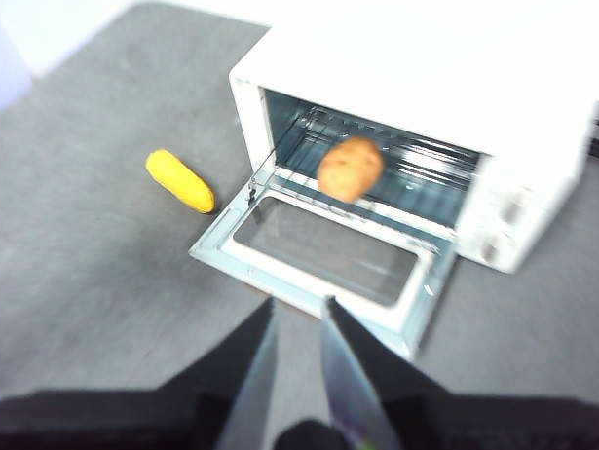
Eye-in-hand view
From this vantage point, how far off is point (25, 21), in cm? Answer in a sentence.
The distance between the lens and point (25, 21) is 122.5 cm.
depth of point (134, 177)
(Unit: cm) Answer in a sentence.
Point (134, 177) is at a depth of 67.5 cm.
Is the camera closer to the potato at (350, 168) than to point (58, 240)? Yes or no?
Yes.
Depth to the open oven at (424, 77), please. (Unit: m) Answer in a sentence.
The camera is separated from the open oven at (424, 77) by 0.451 m.
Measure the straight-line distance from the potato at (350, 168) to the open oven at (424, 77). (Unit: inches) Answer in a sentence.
The potato at (350, 168) and the open oven at (424, 77) are 4.7 in apart.
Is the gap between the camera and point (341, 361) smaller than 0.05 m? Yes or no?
No.
